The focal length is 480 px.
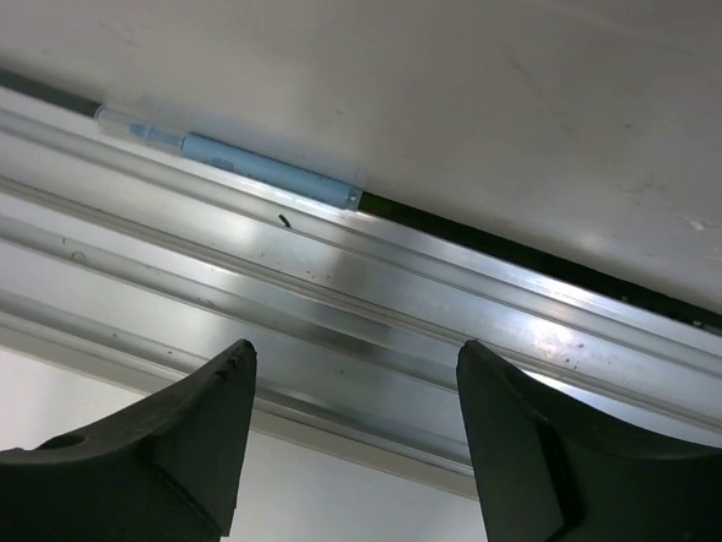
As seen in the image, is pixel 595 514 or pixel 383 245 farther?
pixel 383 245

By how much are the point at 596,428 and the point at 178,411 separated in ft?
0.24

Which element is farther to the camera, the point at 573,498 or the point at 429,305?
the point at 429,305

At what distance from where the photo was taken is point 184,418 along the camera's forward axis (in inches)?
3.44

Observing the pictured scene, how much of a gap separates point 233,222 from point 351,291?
0.176ft

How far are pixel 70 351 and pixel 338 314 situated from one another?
103 mm

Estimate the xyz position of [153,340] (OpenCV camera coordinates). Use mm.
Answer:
(-80, 27, 186)

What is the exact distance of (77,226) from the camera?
0.19 metres

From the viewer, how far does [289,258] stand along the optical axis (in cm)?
19.2

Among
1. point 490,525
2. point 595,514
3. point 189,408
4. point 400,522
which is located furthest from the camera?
point 400,522

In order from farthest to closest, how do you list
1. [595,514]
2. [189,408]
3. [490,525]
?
[490,525], [189,408], [595,514]

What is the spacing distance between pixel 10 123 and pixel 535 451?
8.54 inches

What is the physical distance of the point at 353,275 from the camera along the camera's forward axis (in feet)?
0.63

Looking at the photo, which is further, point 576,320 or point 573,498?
point 576,320

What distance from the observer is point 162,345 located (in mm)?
187

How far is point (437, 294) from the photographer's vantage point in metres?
0.19

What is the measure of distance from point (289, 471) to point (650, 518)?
0.487 feet

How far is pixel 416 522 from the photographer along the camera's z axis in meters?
0.18

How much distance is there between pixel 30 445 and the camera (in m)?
0.18

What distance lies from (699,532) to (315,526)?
0.16m

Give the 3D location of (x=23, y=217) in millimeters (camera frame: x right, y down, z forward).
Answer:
(-130, -21, 185)

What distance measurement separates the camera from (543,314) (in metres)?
0.20

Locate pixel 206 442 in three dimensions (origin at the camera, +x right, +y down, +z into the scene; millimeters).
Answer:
(-32, 35, 99)
